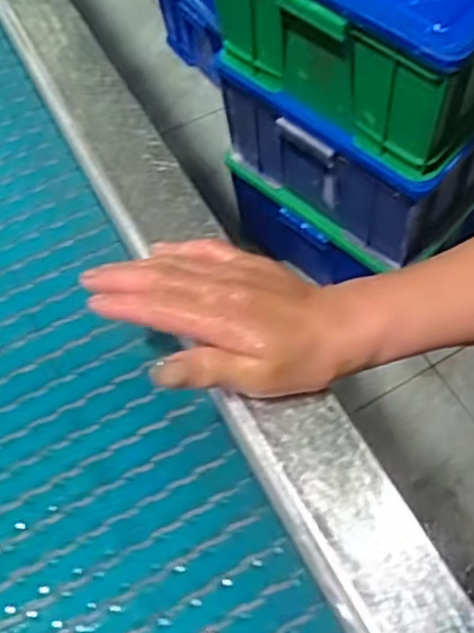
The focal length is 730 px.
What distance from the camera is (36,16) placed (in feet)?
1.934

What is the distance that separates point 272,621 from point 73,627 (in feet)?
0.348

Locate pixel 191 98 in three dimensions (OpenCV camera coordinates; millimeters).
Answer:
(-114, -540, 1774)

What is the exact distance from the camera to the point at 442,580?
0.373 metres

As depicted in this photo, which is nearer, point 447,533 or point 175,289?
point 175,289

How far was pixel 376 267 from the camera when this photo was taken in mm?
1252

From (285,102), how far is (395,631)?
86.0 cm

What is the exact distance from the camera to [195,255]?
17.51 inches

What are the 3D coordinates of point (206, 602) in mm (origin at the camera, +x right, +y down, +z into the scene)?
(-16, 153, 413)

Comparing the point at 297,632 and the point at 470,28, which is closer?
the point at 297,632

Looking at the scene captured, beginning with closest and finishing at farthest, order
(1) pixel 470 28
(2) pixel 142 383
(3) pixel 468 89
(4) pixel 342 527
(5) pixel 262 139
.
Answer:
(4) pixel 342 527
(2) pixel 142 383
(1) pixel 470 28
(3) pixel 468 89
(5) pixel 262 139

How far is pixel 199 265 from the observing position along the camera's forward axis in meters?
0.428

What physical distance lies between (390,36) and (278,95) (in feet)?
0.953

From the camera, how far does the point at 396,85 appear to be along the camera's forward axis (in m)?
0.893

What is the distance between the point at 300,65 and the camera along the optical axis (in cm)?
99.7

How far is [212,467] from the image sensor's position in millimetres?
448

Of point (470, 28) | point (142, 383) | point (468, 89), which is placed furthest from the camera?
point (468, 89)

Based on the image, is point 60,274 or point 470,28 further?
point 470,28

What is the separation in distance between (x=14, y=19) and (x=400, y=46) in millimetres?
444

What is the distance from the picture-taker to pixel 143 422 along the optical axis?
18.28 inches

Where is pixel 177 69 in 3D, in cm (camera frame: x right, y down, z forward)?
(-15.4, -63.6, 184.0)

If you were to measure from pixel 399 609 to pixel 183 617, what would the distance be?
0.117 meters

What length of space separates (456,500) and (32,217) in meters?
0.962
